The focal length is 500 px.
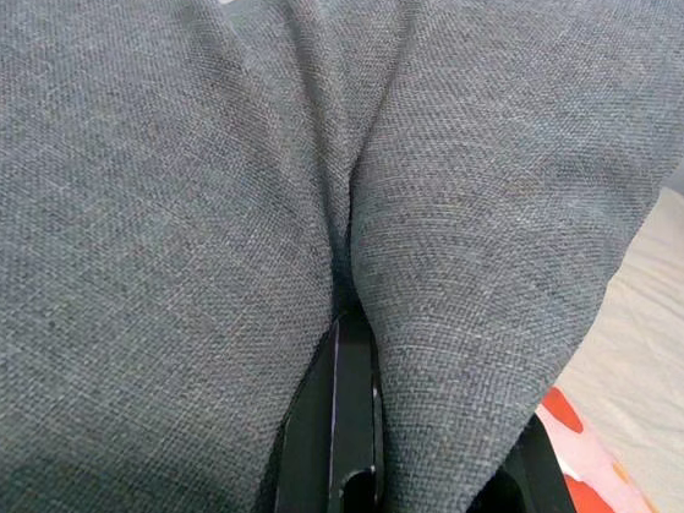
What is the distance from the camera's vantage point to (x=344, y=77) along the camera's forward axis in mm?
115

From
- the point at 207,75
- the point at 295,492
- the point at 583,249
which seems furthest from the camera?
the point at 207,75

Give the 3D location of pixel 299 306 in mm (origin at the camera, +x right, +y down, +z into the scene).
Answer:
(-8, 9, 92)

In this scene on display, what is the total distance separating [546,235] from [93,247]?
7.3 centimetres

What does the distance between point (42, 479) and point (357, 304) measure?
55 millimetres

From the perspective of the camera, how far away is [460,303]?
0.072m

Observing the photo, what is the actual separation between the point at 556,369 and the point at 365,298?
0.105ft

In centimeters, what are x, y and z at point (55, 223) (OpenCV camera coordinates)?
(-4.6, -0.5, 8.1)

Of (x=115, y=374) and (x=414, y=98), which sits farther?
(x=414, y=98)

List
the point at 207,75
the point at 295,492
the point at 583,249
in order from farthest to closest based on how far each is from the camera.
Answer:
1. the point at 207,75
2. the point at 583,249
3. the point at 295,492

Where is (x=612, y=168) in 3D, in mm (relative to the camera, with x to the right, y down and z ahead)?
(53, -17, 96)

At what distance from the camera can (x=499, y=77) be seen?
0.336 ft

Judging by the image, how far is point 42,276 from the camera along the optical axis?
7.7 centimetres

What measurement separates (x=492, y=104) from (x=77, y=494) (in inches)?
3.72

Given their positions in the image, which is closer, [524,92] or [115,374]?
[115,374]

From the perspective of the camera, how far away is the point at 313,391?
0.073 m

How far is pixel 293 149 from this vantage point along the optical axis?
4.15 inches

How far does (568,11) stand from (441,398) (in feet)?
0.317

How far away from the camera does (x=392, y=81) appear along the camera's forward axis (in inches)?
4.29

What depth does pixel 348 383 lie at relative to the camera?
0.238 feet

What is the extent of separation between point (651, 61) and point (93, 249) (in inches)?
4.76

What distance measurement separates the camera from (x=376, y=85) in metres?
0.113
